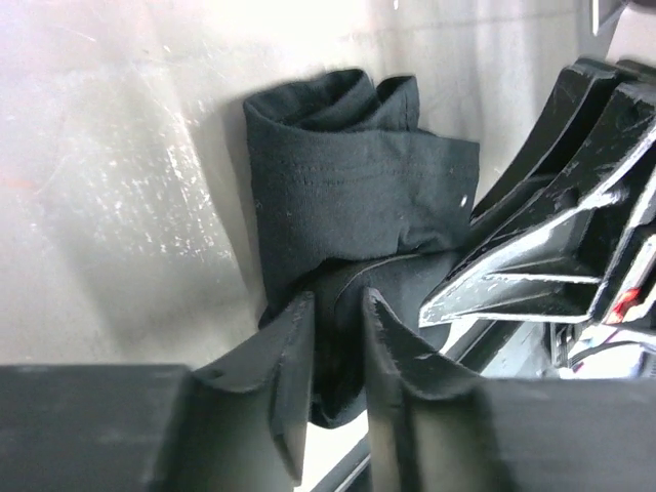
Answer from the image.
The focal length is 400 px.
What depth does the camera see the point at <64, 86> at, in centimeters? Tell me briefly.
The point at <64, 86> sits 10.2 cm from the camera.
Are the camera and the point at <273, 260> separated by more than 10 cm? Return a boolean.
True
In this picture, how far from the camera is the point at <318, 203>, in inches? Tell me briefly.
The point at <318, 203> sits 5.3 in from the camera.
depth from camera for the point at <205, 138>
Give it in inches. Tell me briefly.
From the lens, the point at <205, 138> is about 5.1 in away.
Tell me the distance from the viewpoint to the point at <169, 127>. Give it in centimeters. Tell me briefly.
From where the picture was taken, the point at <169, 127> is about 12.1 cm away.
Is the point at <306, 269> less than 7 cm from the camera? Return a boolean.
False
